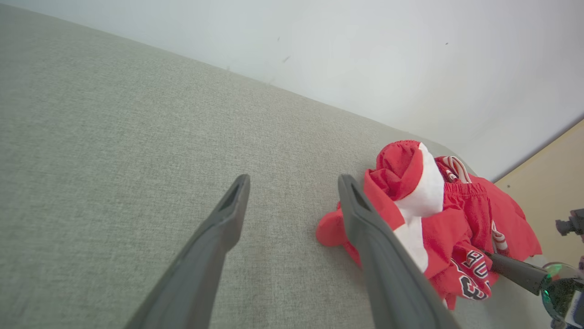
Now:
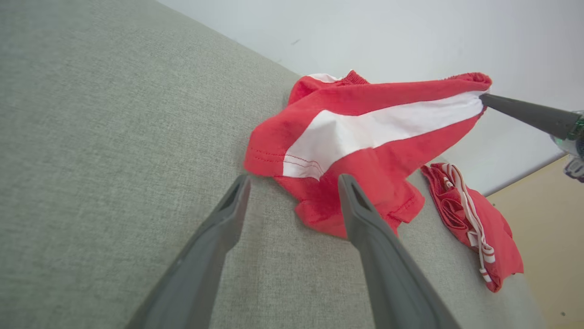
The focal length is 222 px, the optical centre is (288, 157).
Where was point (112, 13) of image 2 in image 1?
[113, 69]
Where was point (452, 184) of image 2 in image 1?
[456, 176]
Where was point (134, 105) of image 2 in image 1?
[145, 152]
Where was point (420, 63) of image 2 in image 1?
[409, 60]
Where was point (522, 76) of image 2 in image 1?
[513, 56]
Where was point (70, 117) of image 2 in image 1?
[92, 172]
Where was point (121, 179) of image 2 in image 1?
[143, 222]
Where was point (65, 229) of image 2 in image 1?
[102, 273]
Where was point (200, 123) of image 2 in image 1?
[204, 158]
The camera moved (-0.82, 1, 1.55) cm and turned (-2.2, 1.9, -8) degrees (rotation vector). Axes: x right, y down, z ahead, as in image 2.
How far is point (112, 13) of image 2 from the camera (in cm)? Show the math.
In image 1: (113, 69)
Lens distortion: too large to triangulate
Depth: about 20.3 cm
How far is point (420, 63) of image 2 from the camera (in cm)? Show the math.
In image 1: (409, 60)
Lens distortion: small
Corrected for the turn = (409, 60) rotated by (2.2, -1.9, 8) degrees = (414, 69)
Disparity in x = 414 - 420 = -6 px, too small to triangulate
Depth: about 55.8 cm
